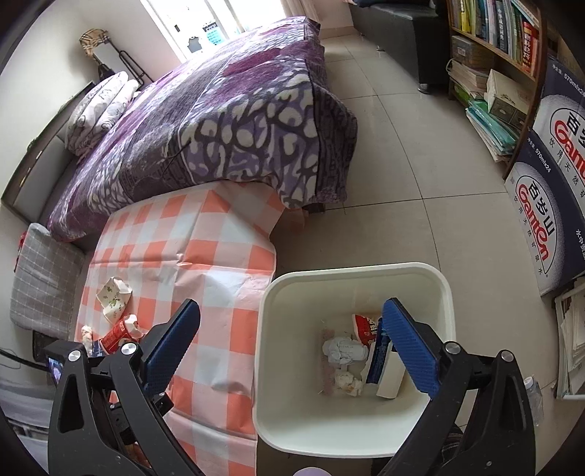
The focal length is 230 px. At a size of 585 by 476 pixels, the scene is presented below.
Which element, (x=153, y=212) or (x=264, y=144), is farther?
(x=153, y=212)

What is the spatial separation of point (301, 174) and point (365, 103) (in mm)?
682

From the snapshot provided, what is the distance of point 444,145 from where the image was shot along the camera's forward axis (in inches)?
22.96

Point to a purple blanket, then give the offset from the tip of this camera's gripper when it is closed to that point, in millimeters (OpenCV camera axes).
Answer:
[227, 121], offset (-120, -251, 230)

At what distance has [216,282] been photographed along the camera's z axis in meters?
0.300

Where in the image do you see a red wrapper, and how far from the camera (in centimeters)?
(364, 326), 39.7 centimeters

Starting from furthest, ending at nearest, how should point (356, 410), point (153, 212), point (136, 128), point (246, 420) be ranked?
1. point (136, 128)
2. point (153, 212)
3. point (356, 410)
4. point (246, 420)

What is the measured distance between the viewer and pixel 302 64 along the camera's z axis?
390mm

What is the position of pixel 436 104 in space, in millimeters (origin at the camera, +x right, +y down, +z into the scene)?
(607, -570, 681)

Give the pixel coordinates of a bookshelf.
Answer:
(494, 55)

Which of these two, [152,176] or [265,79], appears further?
[152,176]

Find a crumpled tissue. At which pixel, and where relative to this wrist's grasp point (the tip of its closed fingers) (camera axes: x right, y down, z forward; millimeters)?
[344,350], offset (98, 177, 261)

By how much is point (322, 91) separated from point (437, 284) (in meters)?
0.360

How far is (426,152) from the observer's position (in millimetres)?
594

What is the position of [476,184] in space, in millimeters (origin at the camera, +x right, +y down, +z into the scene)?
(548, -162, 489)

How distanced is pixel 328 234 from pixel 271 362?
38.6 centimetres

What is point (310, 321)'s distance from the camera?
0.400m

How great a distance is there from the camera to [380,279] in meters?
0.245

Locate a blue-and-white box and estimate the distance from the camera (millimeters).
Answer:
(380, 359), 361 millimeters

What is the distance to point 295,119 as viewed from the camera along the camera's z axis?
1.118 ft

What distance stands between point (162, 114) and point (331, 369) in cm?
79.5

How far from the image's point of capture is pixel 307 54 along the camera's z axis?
44.4cm
